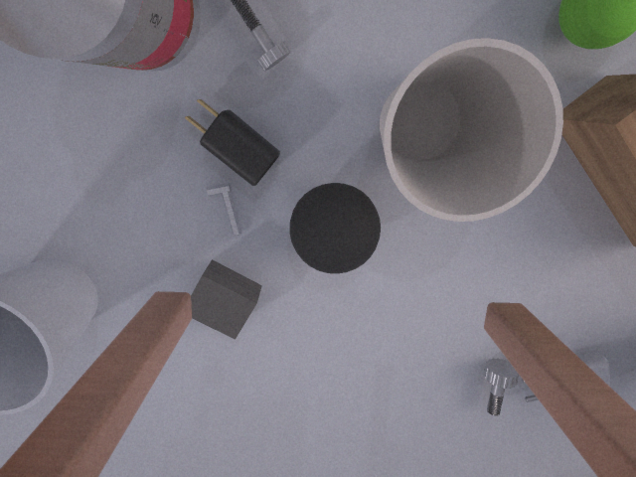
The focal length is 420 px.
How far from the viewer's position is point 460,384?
1.098 feet

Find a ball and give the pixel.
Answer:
[335,228]

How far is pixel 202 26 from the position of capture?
0.818 feet

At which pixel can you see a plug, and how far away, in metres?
[237,145], 0.246 metres

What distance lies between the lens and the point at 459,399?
0.340 metres

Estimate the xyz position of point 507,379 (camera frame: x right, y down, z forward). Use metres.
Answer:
(0.138, 0.103, 0.305)

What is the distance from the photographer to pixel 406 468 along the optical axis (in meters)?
0.364

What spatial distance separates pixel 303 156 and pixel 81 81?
14.5 cm

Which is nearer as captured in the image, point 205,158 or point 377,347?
point 205,158

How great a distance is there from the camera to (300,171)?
27.8cm

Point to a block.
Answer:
(224, 299)

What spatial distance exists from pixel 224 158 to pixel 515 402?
0.298 m

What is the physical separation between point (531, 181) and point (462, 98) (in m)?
0.087

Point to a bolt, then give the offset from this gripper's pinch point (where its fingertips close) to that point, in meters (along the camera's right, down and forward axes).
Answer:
(261, 37), offset (-0.039, -0.139, 0.102)

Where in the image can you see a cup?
(472,129)

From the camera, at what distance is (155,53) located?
0.697 ft

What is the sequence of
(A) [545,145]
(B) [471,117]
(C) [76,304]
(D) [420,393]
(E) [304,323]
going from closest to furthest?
(A) [545,145], (B) [471,117], (C) [76,304], (E) [304,323], (D) [420,393]

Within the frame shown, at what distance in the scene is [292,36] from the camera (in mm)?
251

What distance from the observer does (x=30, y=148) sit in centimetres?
27.3

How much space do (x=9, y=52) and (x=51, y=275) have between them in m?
0.139

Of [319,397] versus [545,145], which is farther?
[319,397]

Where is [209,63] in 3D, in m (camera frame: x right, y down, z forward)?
(-0.067, -0.108, 0.256)
